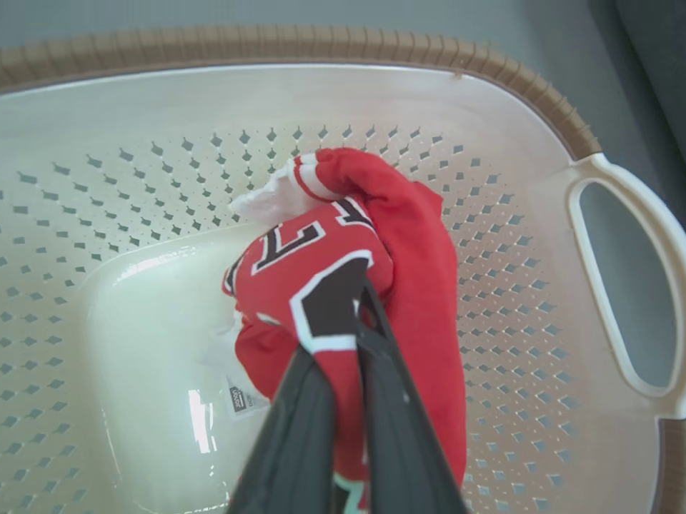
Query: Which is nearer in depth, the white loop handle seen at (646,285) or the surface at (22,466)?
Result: surface at (22,466)
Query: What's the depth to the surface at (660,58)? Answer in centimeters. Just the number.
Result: 32.2
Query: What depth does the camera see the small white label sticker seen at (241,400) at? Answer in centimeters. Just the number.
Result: 22.8
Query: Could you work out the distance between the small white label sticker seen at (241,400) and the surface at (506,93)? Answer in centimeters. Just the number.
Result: 23.4
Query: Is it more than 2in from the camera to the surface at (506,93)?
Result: yep
